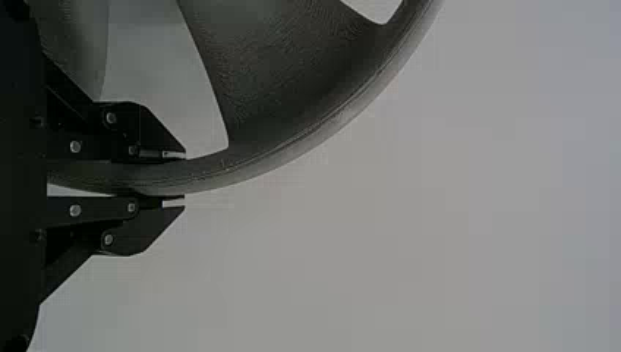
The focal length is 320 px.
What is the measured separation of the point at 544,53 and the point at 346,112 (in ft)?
0.765

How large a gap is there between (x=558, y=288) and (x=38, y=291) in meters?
0.341

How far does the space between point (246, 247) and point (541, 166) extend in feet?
0.817

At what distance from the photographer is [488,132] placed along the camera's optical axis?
0.254 metres

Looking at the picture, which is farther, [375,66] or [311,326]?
[311,326]

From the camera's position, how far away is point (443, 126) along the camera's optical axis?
25.2cm

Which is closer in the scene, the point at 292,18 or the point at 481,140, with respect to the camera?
the point at 292,18

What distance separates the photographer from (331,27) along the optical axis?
138 millimetres

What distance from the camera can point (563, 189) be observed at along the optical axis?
26.0 centimetres

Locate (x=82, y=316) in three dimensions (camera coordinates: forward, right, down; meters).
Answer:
(0.245, -0.180, 0.107)

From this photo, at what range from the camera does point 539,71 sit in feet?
0.832

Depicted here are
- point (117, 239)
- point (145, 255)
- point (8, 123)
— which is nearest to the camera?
point (8, 123)

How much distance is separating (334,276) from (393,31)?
0.191 meters

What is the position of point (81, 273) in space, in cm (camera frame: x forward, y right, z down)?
(24.3, -17.9, 7.4)

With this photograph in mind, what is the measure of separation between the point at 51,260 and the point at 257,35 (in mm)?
115

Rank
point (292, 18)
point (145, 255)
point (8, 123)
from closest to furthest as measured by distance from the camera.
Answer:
point (8, 123) < point (292, 18) < point (145, 255)

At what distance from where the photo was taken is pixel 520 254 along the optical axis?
0.262 meters

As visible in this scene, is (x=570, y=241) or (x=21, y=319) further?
(x=570, y=241)

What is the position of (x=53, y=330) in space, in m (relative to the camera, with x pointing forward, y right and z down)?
(0.244, -0.202, 0.118)

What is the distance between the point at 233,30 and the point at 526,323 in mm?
315

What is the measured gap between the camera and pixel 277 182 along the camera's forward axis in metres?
0.248

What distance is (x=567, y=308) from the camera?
26.7cm

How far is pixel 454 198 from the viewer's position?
0.256 metres
